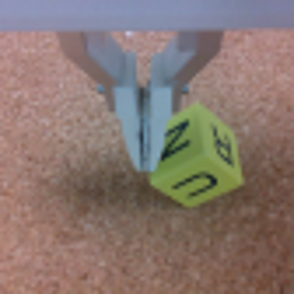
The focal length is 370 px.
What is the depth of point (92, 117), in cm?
24.8
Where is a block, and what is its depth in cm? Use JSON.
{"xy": [201, 162], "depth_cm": 17.2}
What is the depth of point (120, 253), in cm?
19.0
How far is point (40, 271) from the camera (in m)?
0.19
